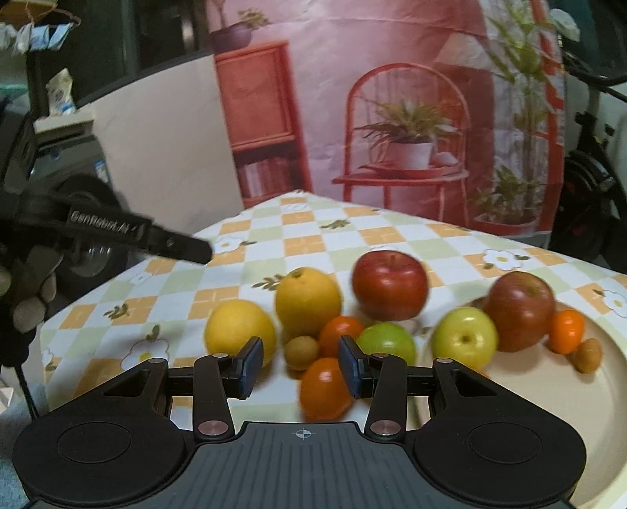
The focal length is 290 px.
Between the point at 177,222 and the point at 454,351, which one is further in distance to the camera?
the point at 177,222

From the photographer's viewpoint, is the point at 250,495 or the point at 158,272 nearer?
the point at 250,495

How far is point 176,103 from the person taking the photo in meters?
0.941

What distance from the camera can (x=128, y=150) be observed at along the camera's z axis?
101.2 cm

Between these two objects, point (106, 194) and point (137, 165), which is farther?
point (137, 165)

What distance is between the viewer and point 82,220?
12.0 centimetres

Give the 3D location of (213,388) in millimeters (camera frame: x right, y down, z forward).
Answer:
(-25, 32, 75)

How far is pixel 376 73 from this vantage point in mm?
659

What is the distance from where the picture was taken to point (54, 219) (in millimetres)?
111

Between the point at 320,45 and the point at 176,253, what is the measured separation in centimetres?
75.7

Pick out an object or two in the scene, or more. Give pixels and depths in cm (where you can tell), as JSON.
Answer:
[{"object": "red apple", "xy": [519, 311], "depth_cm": 16.0}, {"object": "little brown fruit", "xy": [587, 355]}, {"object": "cream plate", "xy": [585, 409]}, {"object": "green apple", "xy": [464, 339], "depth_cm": 16.5}]

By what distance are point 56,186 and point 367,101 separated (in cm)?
104.8

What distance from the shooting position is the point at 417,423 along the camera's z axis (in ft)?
0.519

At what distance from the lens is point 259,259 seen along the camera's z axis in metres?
0.384

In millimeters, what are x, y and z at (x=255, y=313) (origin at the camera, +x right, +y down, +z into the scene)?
(-33, 29, 210)

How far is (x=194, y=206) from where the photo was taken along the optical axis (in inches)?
45.62

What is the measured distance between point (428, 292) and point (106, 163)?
53.24 inches

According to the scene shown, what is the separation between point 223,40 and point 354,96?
404 millimetres
